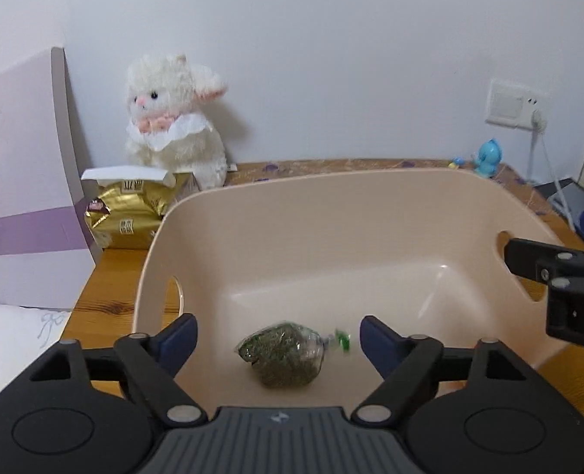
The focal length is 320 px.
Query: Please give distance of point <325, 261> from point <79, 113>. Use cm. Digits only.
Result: 51.1
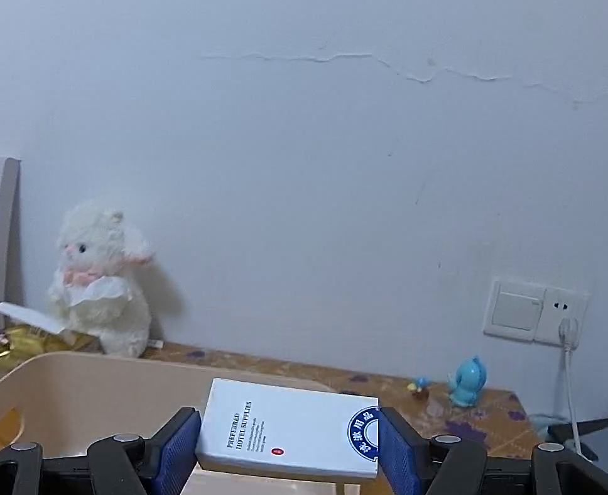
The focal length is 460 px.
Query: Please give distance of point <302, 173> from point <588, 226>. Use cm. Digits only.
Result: 42.9
